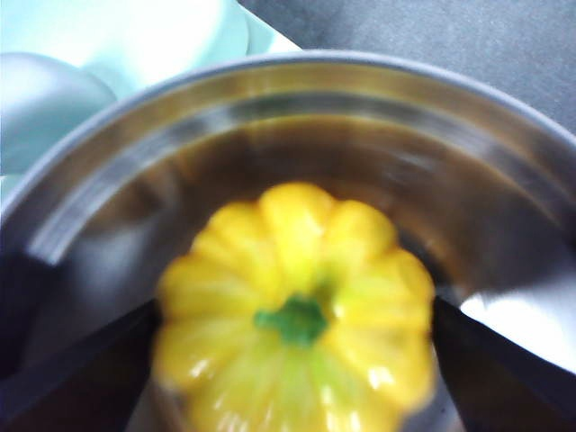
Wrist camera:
distance from fingertips to the yellow pumpkin located at (297,310) (centimetres) ... 3
